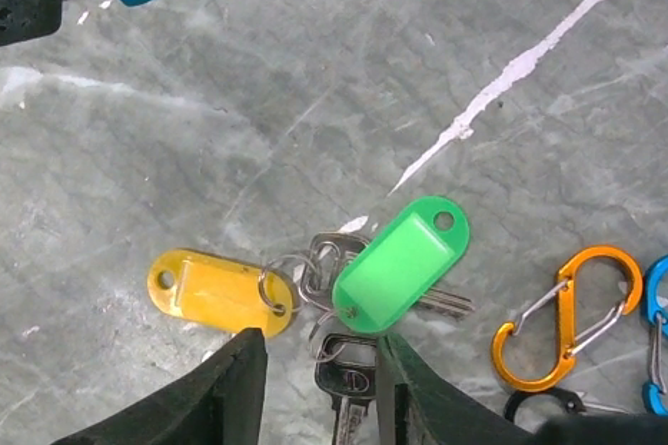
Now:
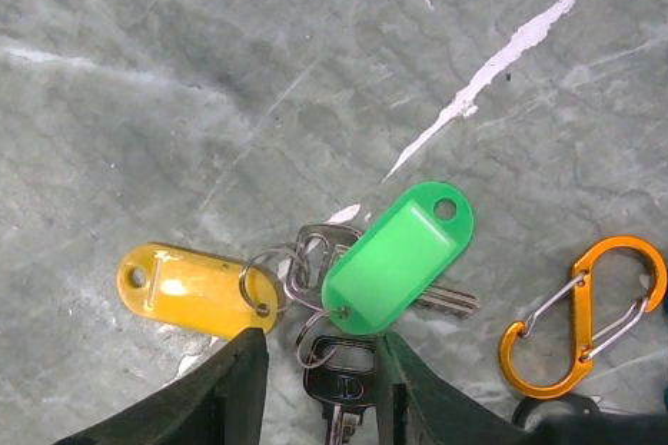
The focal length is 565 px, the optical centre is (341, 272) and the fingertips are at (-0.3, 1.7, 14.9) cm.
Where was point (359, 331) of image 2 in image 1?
[366, 329]
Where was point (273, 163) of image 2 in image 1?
[291, 179]
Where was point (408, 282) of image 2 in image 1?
[410, 286]
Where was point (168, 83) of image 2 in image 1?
[198, 107]
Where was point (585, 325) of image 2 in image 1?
[569, 326]
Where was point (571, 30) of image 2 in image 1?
[556, 64]
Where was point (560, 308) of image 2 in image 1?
[547, 310]
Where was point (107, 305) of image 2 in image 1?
[138, 304]
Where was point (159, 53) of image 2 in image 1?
[190, 80]
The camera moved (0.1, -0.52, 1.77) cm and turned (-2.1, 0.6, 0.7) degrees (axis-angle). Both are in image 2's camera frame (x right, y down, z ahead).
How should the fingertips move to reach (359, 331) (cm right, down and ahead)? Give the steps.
In image 1: (366, 329)
Lens distortion: small
With the camera's turn undone = (366, 329) rotated by (2.1, -0.6, -0.7) degrees = (361, 308)
Disparity in y = 308 − 331 = -23 px
Pixels from centre = 308 − 272 = 36 px
Depth = (focal length × move down − pixels from centre × move ahead) / disparity = (565 × (-0.52) − 36 × 1.77) / (-23) = (-293.8 − 63.72) / (-23) = -357.52 / (-23) = 15.5 cm
Right of the camera = (x − centre x) × depth / focal length = (359 − 341) × 15.5 / 565 = 0.5 cm
Down from the camera = (y − centre y) × depth / focal length = (331 − 272) × 15.5 / 565 = 1.6 cm
From the fingertips = (right, down, depth) − fingertips = (0.5, 1.6, 15.5) − (-0.3, 1.7, 14.9) = (0.8, -0.1, 0.6) cm
Between the fingers? yes
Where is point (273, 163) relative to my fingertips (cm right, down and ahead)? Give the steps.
In image 1: (291, 179)
Lens distortion: small
With the camera's turn undone = (291, 179) rotated by (2.1, -0.6, -0.7) degrees = (283, 158)
Disparity in x = 283 − 273 = 10 px
Pixels from centre = 283 − 341 = -58 px
Depth = (focal length × move right − pixels from centre × move ahead) / disparity = (565 × 0.1 − (-58) × 1.77) / 10 = (56.5 − (-102.66)) / 10 = 159.16 / 10 = 15.9 cm
Right of the camera = (x − centre x) × depth / focal length = (273 − 341) × 15.9 / 565 = -1.9 cm
Down from the camera = (y − centre y) × depth / focal length = (163 − 272) × 15.9 / 565 = -3.1 cm
From the fingertips = (right, down, depth) − fingertips = (-1.9, -3.1, 15.9) − (-0.3, 1.7, 14.9) = (-1.6, -4.8, 1.0) cm
Between the fingers? no
